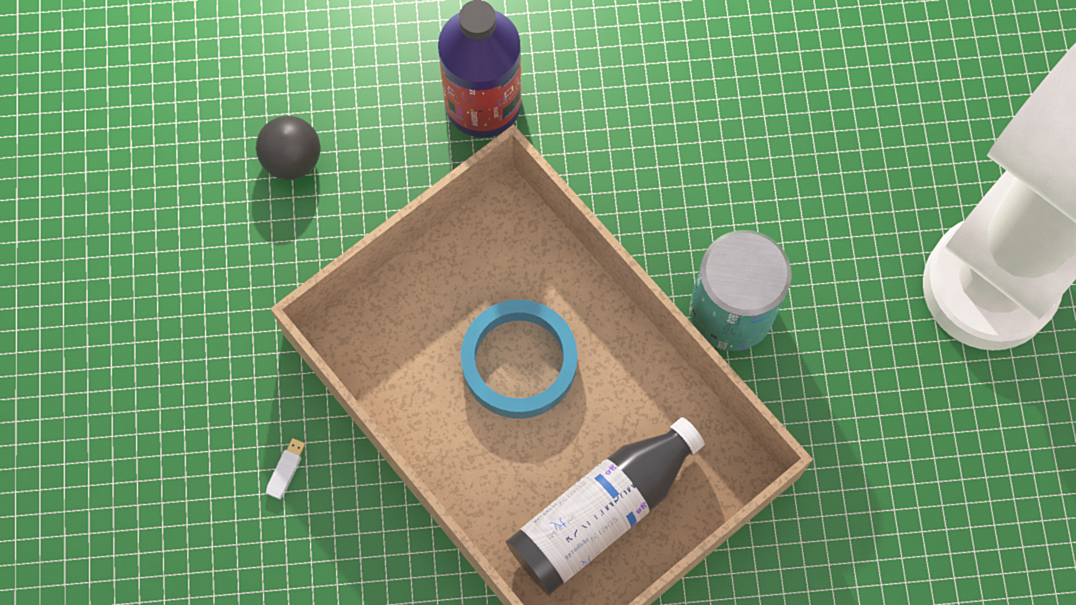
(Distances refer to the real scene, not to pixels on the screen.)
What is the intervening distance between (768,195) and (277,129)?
1.436 ft

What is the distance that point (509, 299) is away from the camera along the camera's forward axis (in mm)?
1461

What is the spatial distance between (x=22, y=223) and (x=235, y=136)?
0.203m

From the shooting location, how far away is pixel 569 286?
146.5 centimetres

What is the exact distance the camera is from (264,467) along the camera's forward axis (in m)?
1.417

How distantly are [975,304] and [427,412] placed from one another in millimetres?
477

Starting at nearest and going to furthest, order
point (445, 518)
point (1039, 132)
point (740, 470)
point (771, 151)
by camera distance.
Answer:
point (1039, 132) < point (445, 518) < point (740, 470) < point (771, 151)

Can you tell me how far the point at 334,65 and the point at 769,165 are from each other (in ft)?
1.334

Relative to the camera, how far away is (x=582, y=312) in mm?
1457

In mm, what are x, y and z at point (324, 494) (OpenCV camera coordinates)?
(-180, 162, 1411)

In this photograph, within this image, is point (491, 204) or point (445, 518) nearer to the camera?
point (445, 518)

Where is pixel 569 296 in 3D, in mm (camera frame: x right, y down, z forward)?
(28, -6, 1462)

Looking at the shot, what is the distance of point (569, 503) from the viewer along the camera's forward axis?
1353 mm

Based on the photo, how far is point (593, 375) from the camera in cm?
144.0

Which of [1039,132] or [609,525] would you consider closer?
[1039,132]

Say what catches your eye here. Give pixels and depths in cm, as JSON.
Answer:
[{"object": "can", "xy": [740, 289], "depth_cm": 135.1}]

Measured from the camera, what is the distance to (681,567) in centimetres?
131.8

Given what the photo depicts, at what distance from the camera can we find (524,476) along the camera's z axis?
1.413m
